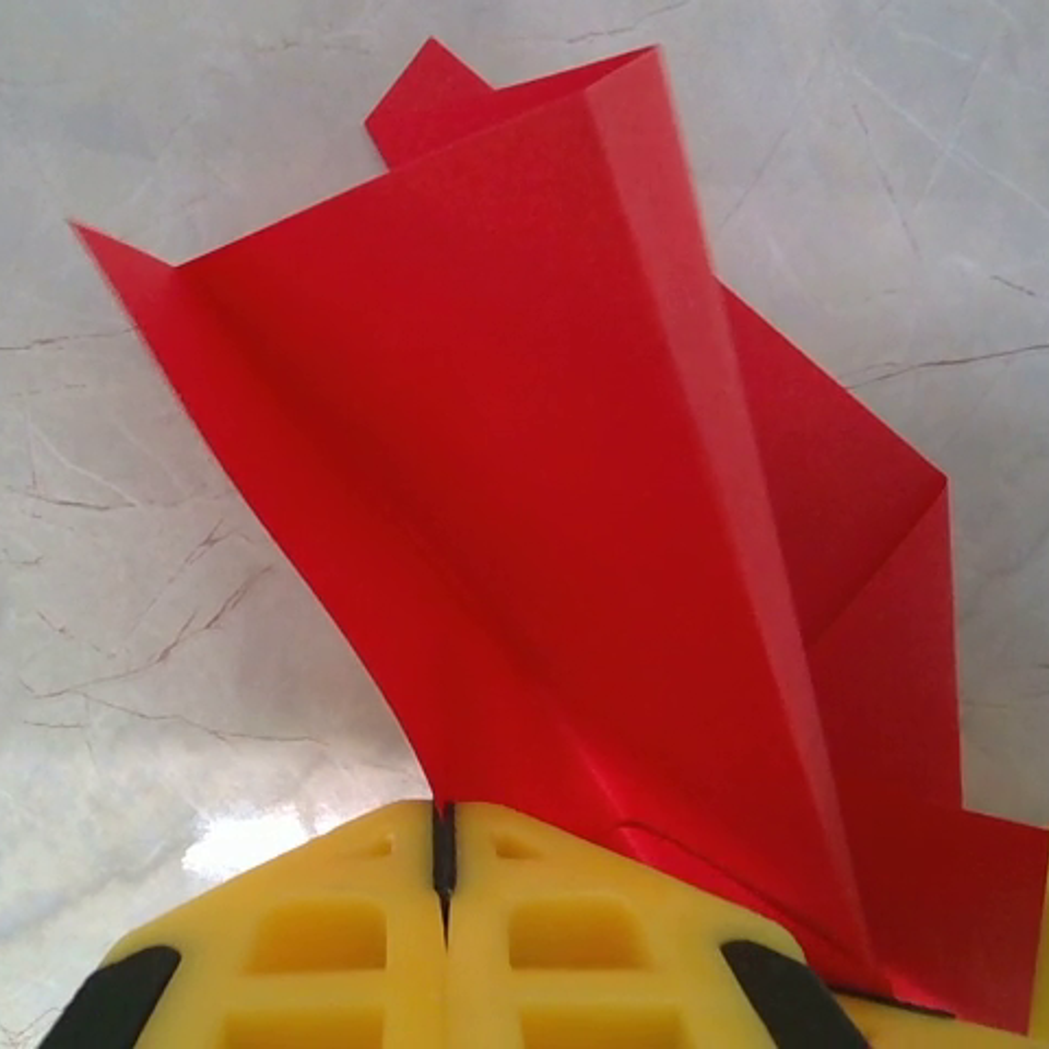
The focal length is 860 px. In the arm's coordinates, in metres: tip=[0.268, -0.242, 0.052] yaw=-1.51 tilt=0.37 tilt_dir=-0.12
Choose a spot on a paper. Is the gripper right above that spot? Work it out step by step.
Paper: at (562, 503)
Spot straight below the gripper: (431, 752)
Gap right in the image ≈ 0.016 m
Gap up in the image ≈ 0.036 m
Image right, in the arm's axes = (cos(yaw), sin(yaw)) = (cos(-1.51), sin(-1.51)) = (0.061, -0.998)
Image up, in the arm's axes = (-sin(yaw), cos(yaw)) = (0.998, 0.061)
Move = gap right * image right + gap up * image up = 0.016 * (0.061, -0.998) + 0.036 * (0.998, 0.061) = (0.037, -0.014) m
New position = tip + move = (0.268, -0.242) + (0.037, -0.014) = (0.305, -0.256) m
Length of the move = sqrt(0.037^2 + (-0.014)^2) = 0.040 m
Lined up (within 0.02 m)? 0.040 >= 0.02, so no
